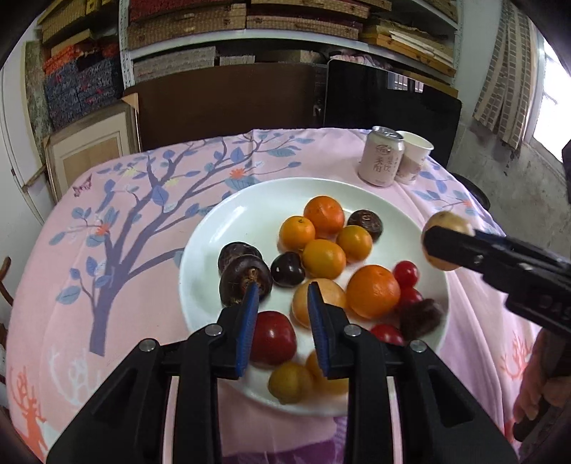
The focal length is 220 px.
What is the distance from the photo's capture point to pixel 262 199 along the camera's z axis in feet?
0.834

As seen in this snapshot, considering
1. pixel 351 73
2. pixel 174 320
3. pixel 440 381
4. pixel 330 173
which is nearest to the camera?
pixel 440 381

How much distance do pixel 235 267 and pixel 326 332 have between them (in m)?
0.100

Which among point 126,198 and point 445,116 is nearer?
point 126,198

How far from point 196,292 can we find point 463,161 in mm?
1684

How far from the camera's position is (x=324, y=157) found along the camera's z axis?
1.251ft

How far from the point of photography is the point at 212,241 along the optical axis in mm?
207

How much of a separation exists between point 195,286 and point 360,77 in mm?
1050

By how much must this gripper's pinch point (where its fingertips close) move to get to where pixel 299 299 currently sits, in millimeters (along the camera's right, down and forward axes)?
(14, 14, 32)

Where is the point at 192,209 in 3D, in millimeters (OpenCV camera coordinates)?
(-117, -34, 270)

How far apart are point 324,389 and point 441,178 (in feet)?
1.481

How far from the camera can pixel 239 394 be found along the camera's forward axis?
13.4 centimetres

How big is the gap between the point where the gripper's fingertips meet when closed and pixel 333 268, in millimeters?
72

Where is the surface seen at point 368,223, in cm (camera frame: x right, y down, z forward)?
(9.5, -1.3, 23.0)

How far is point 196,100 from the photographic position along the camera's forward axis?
0.775 meters

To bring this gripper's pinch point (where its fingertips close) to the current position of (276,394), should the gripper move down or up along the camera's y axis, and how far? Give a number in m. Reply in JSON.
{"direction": "down", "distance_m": 0.063}

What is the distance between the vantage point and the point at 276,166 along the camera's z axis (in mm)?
347

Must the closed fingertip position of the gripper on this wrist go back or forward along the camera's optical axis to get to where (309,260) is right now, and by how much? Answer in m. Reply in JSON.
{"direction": "forward", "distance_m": 0.060}

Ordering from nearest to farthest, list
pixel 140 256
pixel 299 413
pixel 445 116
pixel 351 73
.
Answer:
pixel 299 413 → pixel 140 256 → pixel 351 73 → pixel 445 116

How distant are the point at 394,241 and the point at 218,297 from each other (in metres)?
0.201

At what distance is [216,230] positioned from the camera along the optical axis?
214 millimetres

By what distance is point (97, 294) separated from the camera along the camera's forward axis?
174mm

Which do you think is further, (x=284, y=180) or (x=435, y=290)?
(x=284, y=180)

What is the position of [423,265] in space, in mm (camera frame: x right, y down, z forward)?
(153, 32, 200)

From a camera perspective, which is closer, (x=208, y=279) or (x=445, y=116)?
(x=208, y=279)

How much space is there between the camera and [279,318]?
141mm

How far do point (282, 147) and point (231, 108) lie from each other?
638 millimetres
